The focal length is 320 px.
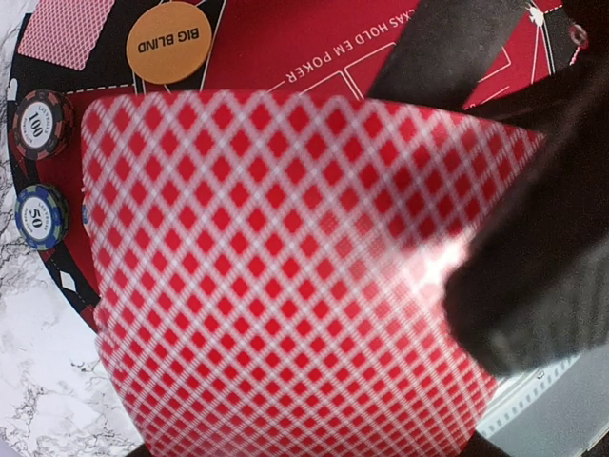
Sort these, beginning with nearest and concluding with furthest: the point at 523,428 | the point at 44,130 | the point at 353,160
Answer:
the point at 353,160, the point at 44,130, the point at 523,428

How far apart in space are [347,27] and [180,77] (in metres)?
0.095

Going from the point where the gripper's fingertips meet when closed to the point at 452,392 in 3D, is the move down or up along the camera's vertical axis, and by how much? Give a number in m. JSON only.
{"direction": "up", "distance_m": 0.027}

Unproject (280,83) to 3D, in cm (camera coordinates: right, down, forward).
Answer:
(-1.6, -8.0, 15.7)

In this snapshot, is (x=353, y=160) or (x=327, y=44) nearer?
(x=353, y=160)

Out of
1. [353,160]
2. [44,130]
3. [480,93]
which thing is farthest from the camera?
[480,93]

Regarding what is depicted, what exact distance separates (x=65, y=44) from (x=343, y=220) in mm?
210

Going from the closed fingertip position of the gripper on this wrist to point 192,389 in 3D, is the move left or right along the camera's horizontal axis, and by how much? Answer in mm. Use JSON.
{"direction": "left", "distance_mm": 19}

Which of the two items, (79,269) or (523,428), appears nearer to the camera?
(79,269)

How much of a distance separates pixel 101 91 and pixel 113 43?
0.096 ft

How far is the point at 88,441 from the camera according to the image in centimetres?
21.6

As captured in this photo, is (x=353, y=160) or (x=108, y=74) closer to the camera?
(x=353, y=160)

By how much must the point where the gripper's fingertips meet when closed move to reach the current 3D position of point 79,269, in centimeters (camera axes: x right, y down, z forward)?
(-15.0, -3.1, 7.7)

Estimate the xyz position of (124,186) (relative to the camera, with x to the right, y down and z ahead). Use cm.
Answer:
(-2.2, -0.6, 3.3)

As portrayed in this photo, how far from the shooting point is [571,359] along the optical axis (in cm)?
26.3

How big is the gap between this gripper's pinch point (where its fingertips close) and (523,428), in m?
0.373

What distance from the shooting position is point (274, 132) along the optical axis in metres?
0.033

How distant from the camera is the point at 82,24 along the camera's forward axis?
0.129 m

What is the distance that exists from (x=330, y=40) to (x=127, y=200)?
0.160 metres

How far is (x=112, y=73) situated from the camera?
14.2 cm

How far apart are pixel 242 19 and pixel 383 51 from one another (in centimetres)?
8.0

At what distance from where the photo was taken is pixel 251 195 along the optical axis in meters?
0.035

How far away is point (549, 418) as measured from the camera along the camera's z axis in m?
0.289

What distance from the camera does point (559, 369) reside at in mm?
263

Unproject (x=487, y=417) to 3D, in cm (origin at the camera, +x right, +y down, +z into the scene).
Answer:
(18.5, 19.1, 26.4)

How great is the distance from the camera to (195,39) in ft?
0.462

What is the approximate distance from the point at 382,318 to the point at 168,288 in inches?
1.08
